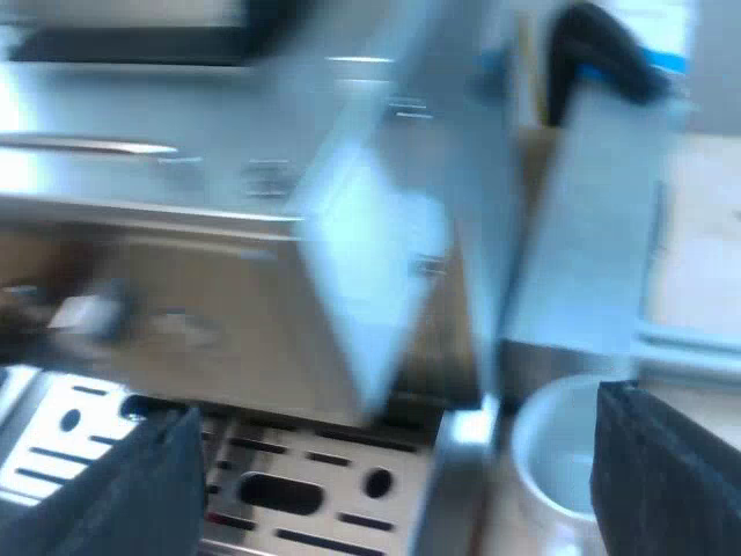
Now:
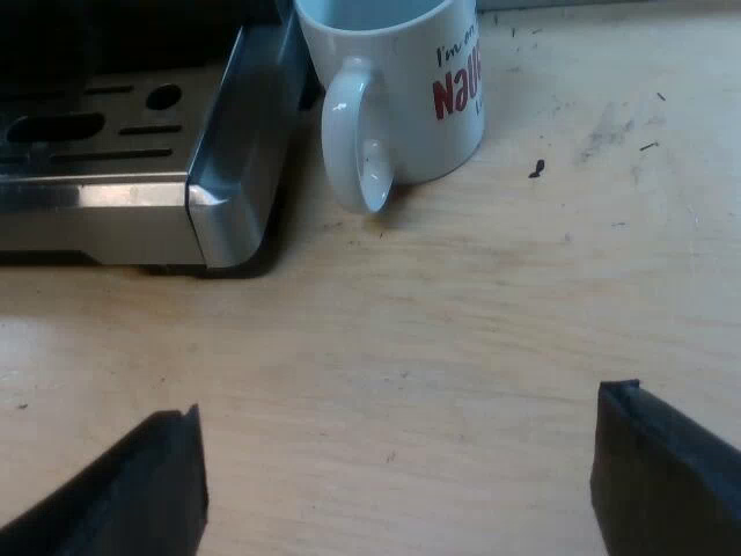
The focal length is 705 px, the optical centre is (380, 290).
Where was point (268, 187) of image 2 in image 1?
out of view
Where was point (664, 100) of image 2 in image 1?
out of view
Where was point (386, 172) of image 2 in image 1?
out of view
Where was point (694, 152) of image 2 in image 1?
out of view
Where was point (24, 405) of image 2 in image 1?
out of view
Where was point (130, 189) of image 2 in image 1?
out of view
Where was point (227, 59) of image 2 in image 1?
[433, 449]
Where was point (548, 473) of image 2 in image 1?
out of view
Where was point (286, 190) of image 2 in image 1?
out of view
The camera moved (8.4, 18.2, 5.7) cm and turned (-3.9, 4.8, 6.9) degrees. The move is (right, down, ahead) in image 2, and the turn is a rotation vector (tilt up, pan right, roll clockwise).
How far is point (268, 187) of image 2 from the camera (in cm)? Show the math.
In image 1: out of view, so can't triangulate
Estimated depth ≈ 35.2 cm
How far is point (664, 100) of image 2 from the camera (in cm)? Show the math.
In image 1: out of view, so can't triangulate
Estimated depth ≈ 37.1 cm
